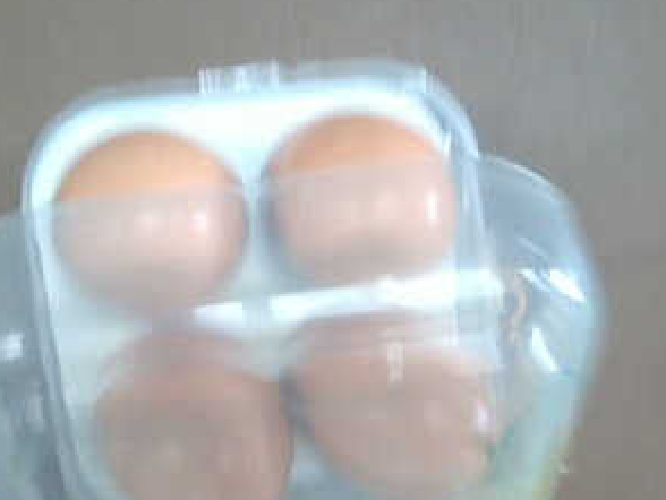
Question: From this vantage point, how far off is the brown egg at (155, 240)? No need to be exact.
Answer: 0.18 metres

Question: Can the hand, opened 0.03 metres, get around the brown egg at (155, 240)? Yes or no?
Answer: no

